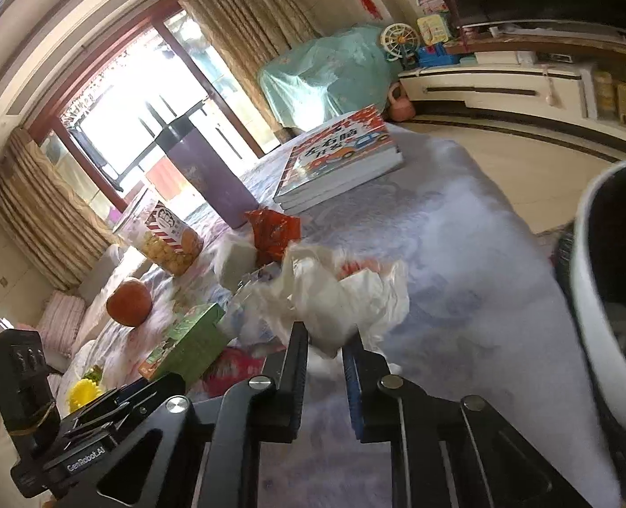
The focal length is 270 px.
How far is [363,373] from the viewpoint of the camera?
0.078 m

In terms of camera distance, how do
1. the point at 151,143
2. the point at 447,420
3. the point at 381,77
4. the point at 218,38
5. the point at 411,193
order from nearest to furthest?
1. the point at 447,420
2. the point at 411,193
3. the point at 381,77
4. the point at 218,38
5. the point at 151,143

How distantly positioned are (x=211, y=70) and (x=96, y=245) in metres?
1.982

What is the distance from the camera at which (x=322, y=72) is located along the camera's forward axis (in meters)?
1.508

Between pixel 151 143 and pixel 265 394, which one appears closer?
pixel 265 394

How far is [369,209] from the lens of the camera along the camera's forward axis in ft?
0.841

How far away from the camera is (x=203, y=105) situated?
3.066 meters

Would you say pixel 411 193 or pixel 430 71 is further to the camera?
pixel 430 71

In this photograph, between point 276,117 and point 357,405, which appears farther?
point 276,117

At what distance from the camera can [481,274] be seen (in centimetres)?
13.6

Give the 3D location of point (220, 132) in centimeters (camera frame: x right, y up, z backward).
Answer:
(-125.8, 165.6, -331.1)

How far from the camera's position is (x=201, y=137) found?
349 mm

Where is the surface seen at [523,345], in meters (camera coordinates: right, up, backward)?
(0.100, -0.043, -0.096)

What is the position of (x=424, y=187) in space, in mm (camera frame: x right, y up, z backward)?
(101, 61, -229)

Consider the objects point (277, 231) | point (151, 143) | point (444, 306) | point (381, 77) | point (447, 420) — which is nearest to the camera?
point (447, 420)

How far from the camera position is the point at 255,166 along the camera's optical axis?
624 millimetres

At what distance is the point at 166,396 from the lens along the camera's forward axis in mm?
144

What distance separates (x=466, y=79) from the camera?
1.003 m

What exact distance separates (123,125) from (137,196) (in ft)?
11.580

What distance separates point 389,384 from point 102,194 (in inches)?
114.68

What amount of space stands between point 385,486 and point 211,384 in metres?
0.148

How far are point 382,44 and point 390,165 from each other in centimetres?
161.3

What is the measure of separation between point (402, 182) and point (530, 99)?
116.1cm
